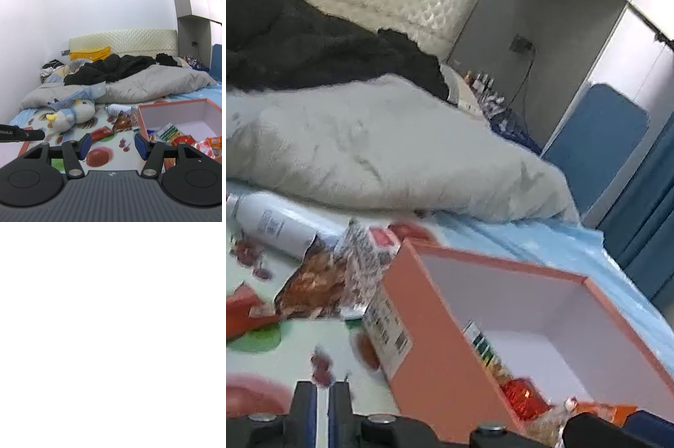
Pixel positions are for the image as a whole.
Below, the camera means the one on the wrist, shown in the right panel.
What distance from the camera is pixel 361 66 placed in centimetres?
100.7

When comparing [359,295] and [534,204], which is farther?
[534,204]

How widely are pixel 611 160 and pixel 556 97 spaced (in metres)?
0.440

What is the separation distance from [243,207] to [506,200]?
580 millimetres

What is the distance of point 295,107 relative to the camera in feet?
2.594

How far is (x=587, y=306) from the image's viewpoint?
71.6 centimetres

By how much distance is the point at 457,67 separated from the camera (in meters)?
2.347

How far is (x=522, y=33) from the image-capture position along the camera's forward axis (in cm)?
239.1

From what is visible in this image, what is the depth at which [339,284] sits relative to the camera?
545mm

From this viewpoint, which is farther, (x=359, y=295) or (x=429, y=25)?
(x=429, y=25)

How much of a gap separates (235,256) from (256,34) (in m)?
0.519

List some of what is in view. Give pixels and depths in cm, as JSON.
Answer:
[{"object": "white bottle", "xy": [277, 221], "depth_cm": 56.2}, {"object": "grey duvet", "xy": [341, 144], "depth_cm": 79.0}]

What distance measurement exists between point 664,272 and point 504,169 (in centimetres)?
191.7

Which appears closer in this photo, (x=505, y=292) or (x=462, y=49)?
(x=505, y=292)

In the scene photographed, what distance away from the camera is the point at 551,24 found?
2.321m

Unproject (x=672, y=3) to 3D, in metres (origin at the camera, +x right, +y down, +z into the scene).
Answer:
(1.123, -1.050, 2.077)

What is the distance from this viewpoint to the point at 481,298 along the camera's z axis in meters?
0.638

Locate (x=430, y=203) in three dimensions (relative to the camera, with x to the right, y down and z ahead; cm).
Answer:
(-3.2, -3.4, 83.8)
